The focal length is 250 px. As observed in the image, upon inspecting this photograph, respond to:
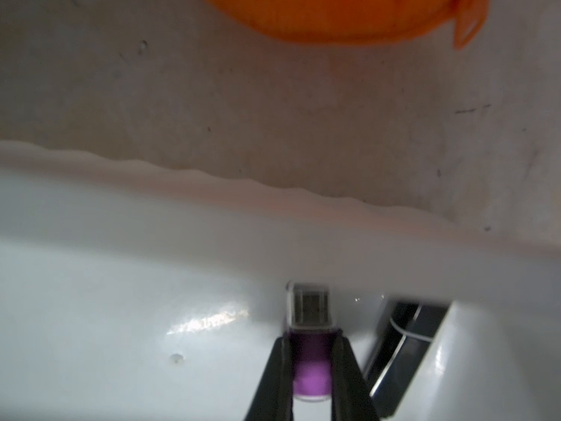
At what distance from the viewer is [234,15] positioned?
0.243ft

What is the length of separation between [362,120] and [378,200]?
26mm

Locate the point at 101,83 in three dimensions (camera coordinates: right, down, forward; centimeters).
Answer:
(-5.3, -3.6, 8.1)

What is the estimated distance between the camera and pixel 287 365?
7.2cm

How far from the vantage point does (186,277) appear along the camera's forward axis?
0.096 metres

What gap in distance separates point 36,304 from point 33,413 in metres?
0.047

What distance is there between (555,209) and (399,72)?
0.248 feet

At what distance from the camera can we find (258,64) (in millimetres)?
77

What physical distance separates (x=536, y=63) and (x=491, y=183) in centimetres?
3.7

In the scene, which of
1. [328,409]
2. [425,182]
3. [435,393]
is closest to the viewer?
[328,409]

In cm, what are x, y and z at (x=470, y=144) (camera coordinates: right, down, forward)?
(6.4, -2.1, 7.9)

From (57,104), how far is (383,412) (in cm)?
15.4

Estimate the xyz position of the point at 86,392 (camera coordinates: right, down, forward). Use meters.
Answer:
(-0.076, 0.067, 0.109)

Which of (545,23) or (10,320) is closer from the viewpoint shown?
(545,23)

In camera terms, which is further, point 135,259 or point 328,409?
point 135,259

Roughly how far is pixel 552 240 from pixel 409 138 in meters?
0.069

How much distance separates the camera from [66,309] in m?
0.099

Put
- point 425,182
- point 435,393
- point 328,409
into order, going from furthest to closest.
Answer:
point 435,393 → point 425,182 → point 328,409

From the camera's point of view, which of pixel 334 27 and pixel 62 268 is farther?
pixel 62 268

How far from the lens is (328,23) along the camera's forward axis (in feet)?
0.235

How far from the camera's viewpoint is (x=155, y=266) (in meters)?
0.095

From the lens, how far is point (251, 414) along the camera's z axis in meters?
0.059

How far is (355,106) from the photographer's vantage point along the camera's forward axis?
78mm
